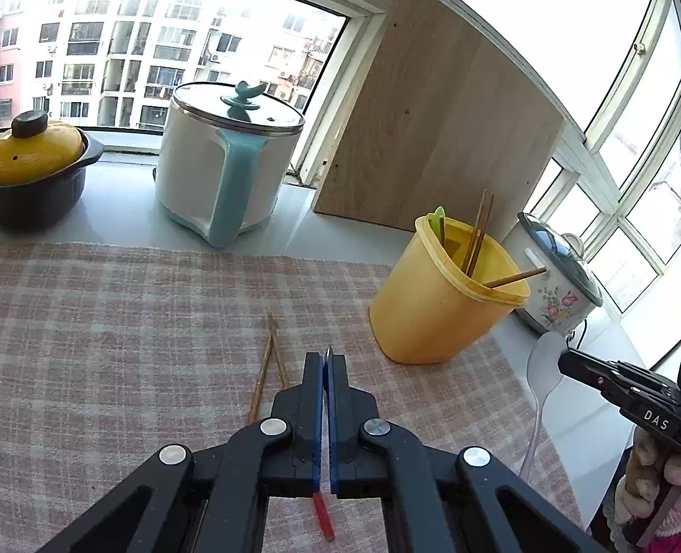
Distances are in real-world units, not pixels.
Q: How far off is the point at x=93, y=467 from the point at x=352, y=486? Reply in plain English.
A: Somewhere around 21.3 cm.
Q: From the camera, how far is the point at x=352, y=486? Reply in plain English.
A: Looks like 6.3 cm.
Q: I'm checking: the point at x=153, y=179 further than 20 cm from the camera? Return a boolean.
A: true
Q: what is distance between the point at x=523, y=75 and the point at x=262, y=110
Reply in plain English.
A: 52.0 cm or so.
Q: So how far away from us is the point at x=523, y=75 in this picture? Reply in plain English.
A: Depth: 46.9 cm.
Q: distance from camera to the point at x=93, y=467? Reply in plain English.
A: Somewhere near 14.5 cm.
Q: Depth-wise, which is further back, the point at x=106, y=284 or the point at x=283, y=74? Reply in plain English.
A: The farther one is the point at x=283, y=74.
